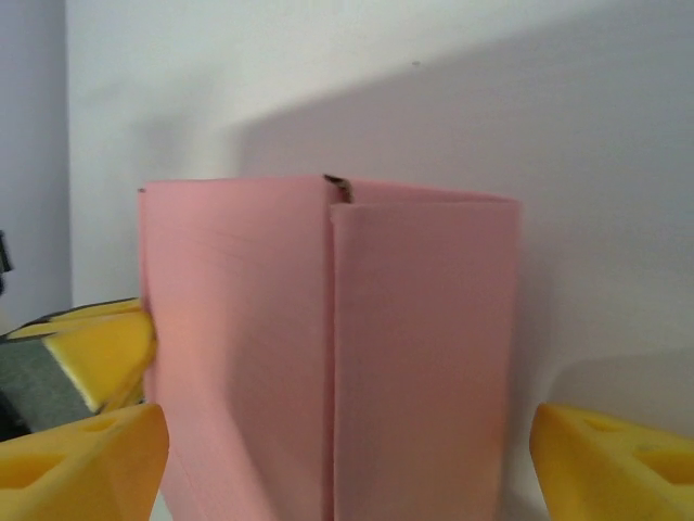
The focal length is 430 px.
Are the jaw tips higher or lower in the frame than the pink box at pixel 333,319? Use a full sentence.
The jaw tips are lower in the frame.
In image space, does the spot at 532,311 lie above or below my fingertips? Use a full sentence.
In the picture, the spot at 532,311 is above the fingertips.
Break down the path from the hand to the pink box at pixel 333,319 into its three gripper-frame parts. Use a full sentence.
Measured from the fingertips in the gripper frame, the pink box at pixel 333,319 lies 0.3 cm left, 3.6 cm up and 1.3 cm back.
